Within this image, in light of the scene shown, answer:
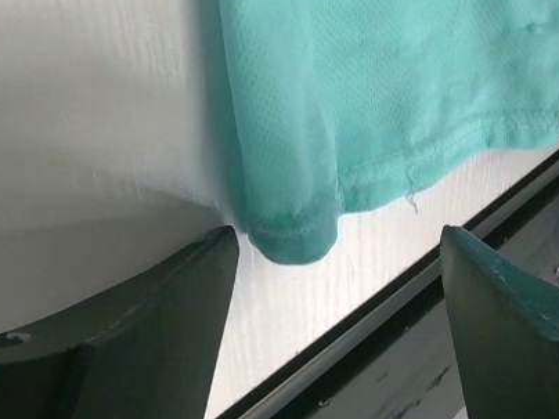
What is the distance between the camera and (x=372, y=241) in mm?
210

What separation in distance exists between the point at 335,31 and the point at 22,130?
80 millimetres

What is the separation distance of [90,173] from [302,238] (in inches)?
2.40

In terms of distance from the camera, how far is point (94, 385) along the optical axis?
7.0cm

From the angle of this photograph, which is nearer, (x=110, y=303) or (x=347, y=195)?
(x=110, y=303)

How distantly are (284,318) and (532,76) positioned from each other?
0.129m

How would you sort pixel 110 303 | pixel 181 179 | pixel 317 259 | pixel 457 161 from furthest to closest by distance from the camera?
pixel 457 161
pixel 317 259
pixel 181 179
pixel 110 303

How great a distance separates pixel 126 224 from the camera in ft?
0.440

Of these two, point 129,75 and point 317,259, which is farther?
point 317,259

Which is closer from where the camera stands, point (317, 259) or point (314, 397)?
point (317, 259)

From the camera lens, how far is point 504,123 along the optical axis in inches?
8.14

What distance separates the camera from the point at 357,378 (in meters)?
0.245

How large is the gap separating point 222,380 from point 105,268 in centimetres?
6.9

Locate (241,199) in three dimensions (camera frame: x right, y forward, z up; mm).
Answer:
(-11, 155, 3)

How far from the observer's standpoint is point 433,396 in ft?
1.052

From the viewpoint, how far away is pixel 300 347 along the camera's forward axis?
0.209m

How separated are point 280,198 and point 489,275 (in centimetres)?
6.5

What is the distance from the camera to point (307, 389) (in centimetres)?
22.8

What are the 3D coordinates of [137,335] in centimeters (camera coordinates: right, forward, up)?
(-2.1, 8.4, -1.8)

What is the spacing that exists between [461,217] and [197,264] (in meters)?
0.173

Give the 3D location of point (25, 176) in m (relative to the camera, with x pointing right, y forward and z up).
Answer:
(-0.050, 0.114, 0.007)

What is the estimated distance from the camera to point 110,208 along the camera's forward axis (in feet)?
0.425

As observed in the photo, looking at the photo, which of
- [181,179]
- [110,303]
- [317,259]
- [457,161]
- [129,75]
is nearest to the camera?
[110,303]
